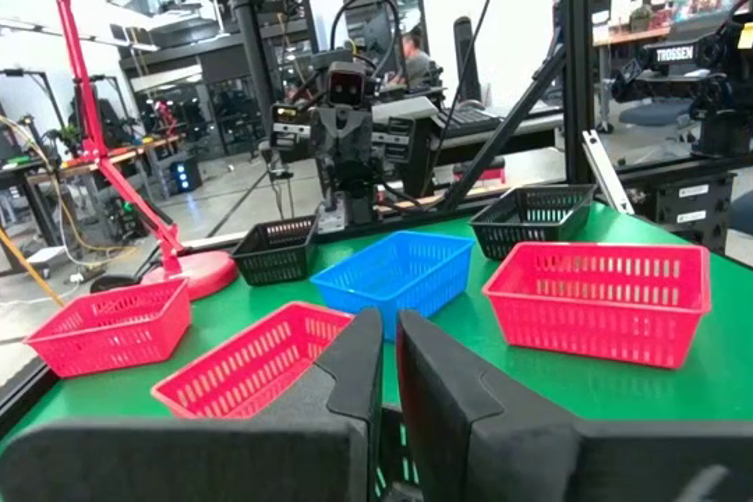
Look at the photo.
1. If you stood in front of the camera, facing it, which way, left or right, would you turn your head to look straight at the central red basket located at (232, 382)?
right
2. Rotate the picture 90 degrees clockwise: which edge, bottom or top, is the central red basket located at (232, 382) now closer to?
top
